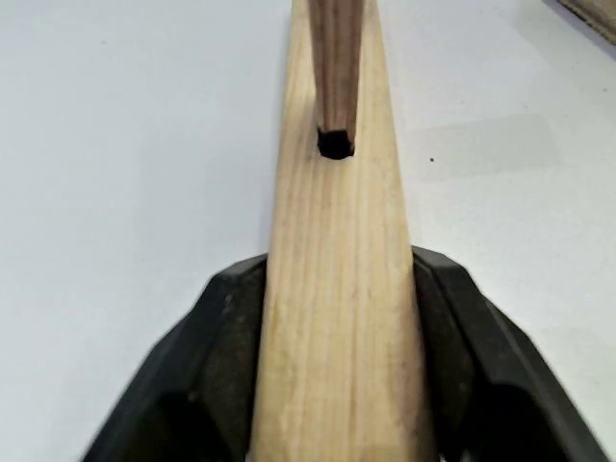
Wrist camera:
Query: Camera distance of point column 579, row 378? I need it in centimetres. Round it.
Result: 8cm.
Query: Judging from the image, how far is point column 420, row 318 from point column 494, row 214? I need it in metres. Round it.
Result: 0.06m.
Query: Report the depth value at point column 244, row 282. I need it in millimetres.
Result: 69mm.
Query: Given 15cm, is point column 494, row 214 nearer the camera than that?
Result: Yes.
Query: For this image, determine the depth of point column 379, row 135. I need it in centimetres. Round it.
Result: 10cm.
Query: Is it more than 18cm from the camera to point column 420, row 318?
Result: No.
